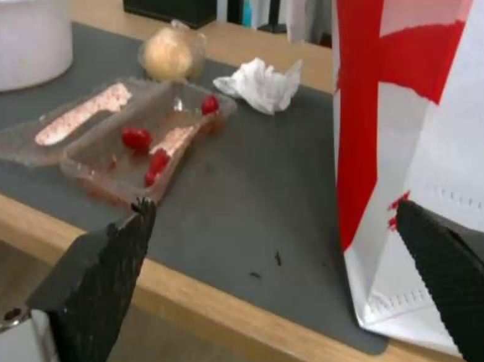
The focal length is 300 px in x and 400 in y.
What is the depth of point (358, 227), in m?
0.233
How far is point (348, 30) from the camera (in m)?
0.217
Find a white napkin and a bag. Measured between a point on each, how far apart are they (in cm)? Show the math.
White napkin: at (268, 90), depth ≈ 46.7 cm
Bag: at (444, 70), depth ≈ 16.3 cm
Offset in the image plane ≈ 11.8 cm
Depth offset = 46.7 - 16.3 = 30.4 cm
Straight-line distance = sqrt(offset in the image plane^2 + depth offset^2) = sqrt(11.8^2 + 30.4^2) = 32.6 cm
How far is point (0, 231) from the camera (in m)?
0.278
